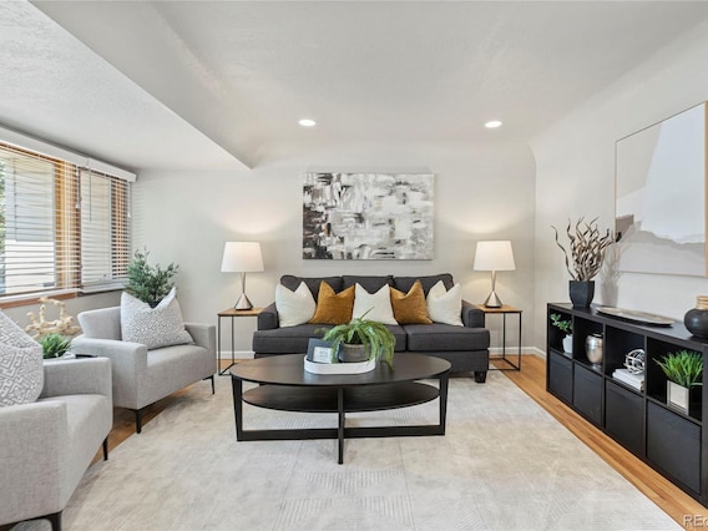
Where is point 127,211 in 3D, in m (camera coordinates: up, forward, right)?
(0.61, 4.99, -2.54)

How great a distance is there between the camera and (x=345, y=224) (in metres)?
4.99

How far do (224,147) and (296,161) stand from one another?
1.11 metres

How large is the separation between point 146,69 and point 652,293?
355cm

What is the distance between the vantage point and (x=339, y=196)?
16.3 feet

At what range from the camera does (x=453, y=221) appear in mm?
5030

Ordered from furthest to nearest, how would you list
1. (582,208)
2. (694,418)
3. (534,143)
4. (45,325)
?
(534,143), (582,208), (45,325), (694,418)

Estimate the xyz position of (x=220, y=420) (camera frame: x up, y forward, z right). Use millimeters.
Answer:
(-1088, 3092, -937)

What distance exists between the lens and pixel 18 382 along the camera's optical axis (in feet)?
6.62

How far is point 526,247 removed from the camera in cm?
505

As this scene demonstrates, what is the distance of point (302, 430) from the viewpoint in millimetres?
2736

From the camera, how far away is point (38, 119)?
321 centimetres

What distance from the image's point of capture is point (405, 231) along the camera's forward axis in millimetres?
4990

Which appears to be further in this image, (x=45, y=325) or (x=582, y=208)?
(x=582, y=208)

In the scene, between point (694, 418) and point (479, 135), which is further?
point (479, 135)

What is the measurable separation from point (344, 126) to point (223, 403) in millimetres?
2717

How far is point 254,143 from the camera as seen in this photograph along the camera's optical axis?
184 inches

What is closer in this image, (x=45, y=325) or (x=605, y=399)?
(x=605, y=399)

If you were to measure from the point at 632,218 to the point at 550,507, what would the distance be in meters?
2.15

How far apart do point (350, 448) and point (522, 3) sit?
2.60 metres

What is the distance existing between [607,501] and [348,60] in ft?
9.27

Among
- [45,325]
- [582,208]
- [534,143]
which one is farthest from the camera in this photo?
[534,143]

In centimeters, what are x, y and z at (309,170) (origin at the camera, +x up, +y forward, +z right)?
(109, 503, -50)
